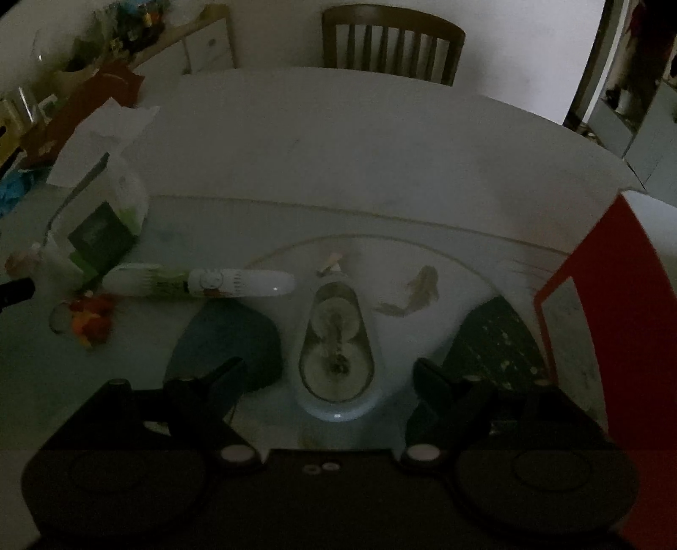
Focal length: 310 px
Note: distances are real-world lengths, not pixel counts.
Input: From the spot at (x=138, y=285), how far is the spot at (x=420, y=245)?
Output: about 7.7 inches
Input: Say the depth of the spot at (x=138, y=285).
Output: about 7.2 inches
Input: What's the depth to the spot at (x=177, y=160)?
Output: about 10.8 inches
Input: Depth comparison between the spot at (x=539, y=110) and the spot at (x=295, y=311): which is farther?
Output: the spot at (x=539, y=110)
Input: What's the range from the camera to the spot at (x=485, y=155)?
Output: about 10.9 inches
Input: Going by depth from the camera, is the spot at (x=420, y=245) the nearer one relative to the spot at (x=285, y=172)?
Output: yes
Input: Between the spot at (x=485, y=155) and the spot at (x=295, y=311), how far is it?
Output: about 9.9 inches
